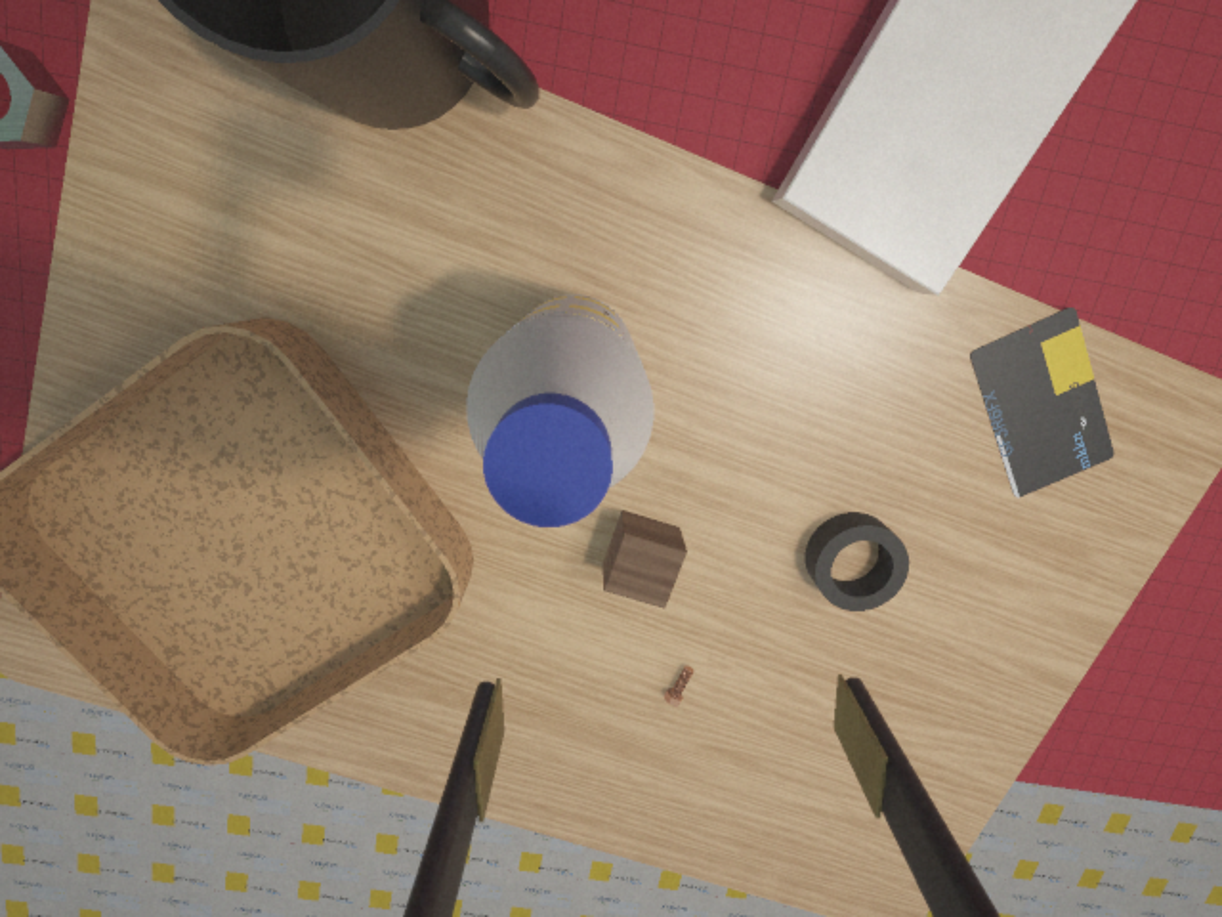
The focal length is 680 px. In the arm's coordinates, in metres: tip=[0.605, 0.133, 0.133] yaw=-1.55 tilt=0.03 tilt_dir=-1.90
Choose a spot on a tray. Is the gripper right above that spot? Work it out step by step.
Tray: pixel (230, 541)
Going straight down, the gripper lands at: (626, 438)
Gap right in the picture ~ -0.209 m
Gap up in the picture ~ -0.050 m
Picture right, in the arm's axes = (cos(yaw), sin(yaw)) = (cos(-1.55), sin(-1.55)) = (0.021, -1.000)
Picture up, in the arm's axes = (-sin(yaw), cos(yaw)) = (1.000, 0.021)
Move = gap right * picture right + gap up * picture up = -0.209 * (0.021, -1.000) + (-0.050) * (1.000, 0.021) = (-0.054, 0.208) m
New position = tip + move = (0.605, 0.133) + (-0.054, 0.208) = (0.551, 0.341) m
Length of the move = sqrt((-0.054)**2 + 0.208**2) = 0.215 m
Lined up (within 0.02 m)? 0.215 >= 0.02, so no
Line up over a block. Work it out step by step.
Block: pixel (644, 558)
Going straight down, the gripper lands at: (626, 438)
Gap right in the picture ~ 0.007 m
Gap up in the picture ~ -0.052 m
Picture right, in the arm's axes = (cos(yaw), sin(yaw)) = (cos(-1.55), sin(-1.55)) = (0.021, -1.000)
Picture up, in the arm's axes = (-sin(yaw), cos(yaw)) = (1.000, 0.021)
Move = gap right * picture right + gap up * picture up = 0.007 * (0.021, -1.000) + (-0.052) * (1.000, 0.021) = (-0.052, -0.008) m
New position = tip + move = (0.605, 0.133) + (-0.052, -0.008) = (0.553, 0.125) m
Length of the move = sqrt((-0.052)**2 + (-0.008)**2) = 0.053 m
Lined up to begin with (within 0.02 m)? 0.053 >= 0.02, so no
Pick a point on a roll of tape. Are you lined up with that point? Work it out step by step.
Roll of tape: pixel (869, 583)
Going straight down, the gripper lands at: (626, 438)
Gap right in the picture ~ 0.129 m
Gap up in the picture ~ -0.081 m
Picture right, in the arm's axes = (cos(yaw), sin(yaw)) = (cos(-1.55), sin(-1.55)) = (0.021, -1.000)
Picture up, in the arm's axes = (-sin(yaw), cos(yaw)) = (1.000, 0.021)
Move = gap right * picture right + gap up * picture up = 0.129 * (0.021, -1.000) + (-0.081) * (1.000, 0.021) = (-0.078, -0.131) m
New position = tip + move = (0.605, 0.133) + (-0.078, -0.131) = (0.527, 0.002) m
Length of the move = sqrt((-0.078)**2 + (-0.131)**2) = 0.152 m
Lined up (within 0.02 m)? 0.152 >= 0.02, so no
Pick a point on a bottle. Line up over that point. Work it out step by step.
Bottle: pixel (558, 432)
Going straight down, the gripper lands at: (626, 438)
Gap right in the picture ~ -0.023 m
Gap up in the picture ~ 0.051 m
Picture right, in the arm's axes = (cos(yaw), sin(yaw)) = (cos(-1.55), sin(-1.55)) = (0.021, -1.000)
Picture up, in the arm's axes = (-sin(yaw), cos(yaw)) = (1.000, 0.021)
Move = gap right * picture right + gap up * picture up = -0.023 * (0.021, -1.000) + 0.051 * (1.000, 0.021) = (0.051, 0.024) m
New position = tip + move = (0.605, 0.133) + (0.051, 0.024) = (0.656, 0.157) m
Length of the move = sqrt(0.051**2 + 0.024**2) = 0.056 m
Lined up to begin with (within 0.02 m)? 0.056 >= 0.02, so no
